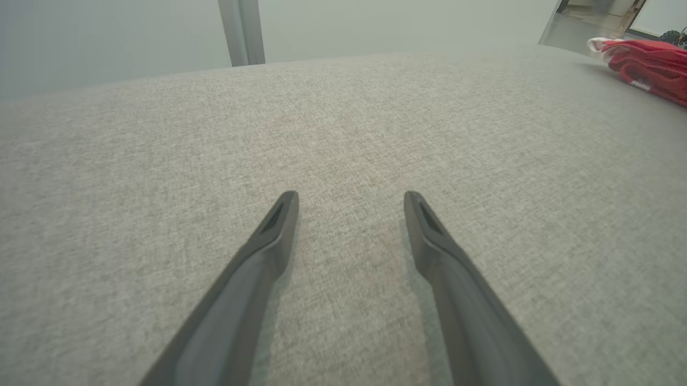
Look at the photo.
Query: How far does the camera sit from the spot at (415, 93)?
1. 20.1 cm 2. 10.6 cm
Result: 1. 20.1 cm
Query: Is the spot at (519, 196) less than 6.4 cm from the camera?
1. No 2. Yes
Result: 1. No
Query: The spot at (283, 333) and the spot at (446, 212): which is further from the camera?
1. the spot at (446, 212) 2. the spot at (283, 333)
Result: 1. the spot at (446, 212)
